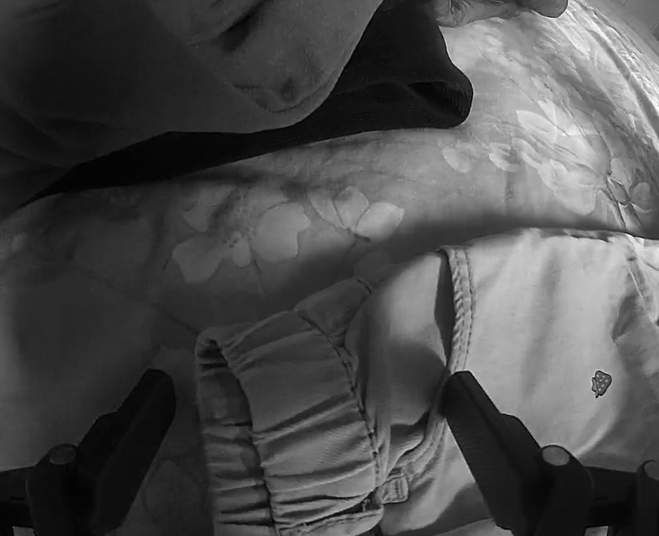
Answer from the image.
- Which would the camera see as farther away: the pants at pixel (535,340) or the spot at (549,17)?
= spot at (549,17)
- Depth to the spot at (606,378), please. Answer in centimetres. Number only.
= 13.2
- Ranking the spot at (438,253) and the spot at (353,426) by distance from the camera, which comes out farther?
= spot at (438,253)
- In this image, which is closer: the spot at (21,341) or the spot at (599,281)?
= spot at (21,341)
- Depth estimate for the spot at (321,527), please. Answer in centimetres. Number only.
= 8.0
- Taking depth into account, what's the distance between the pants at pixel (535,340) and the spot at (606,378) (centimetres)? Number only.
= 5.3
